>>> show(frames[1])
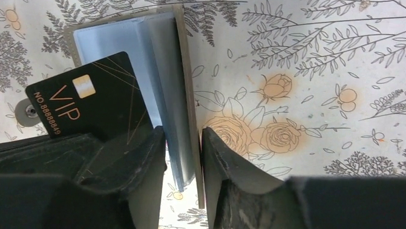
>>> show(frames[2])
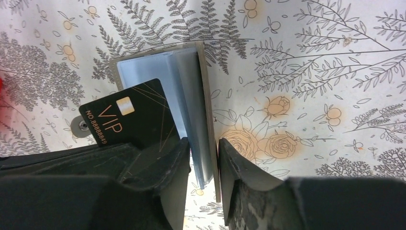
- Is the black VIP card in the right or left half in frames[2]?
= left
